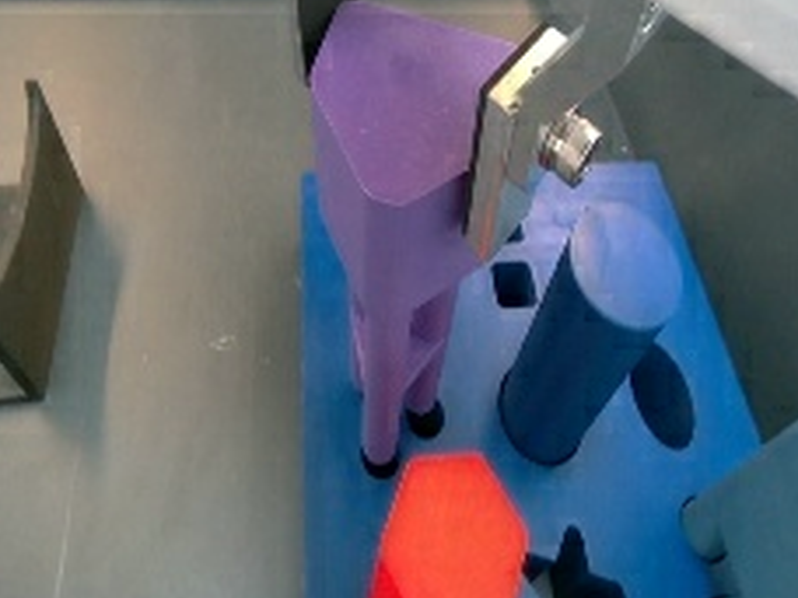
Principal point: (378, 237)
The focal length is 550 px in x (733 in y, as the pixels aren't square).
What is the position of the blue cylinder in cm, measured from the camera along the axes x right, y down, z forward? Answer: (8.1, 1.2, 18.7)
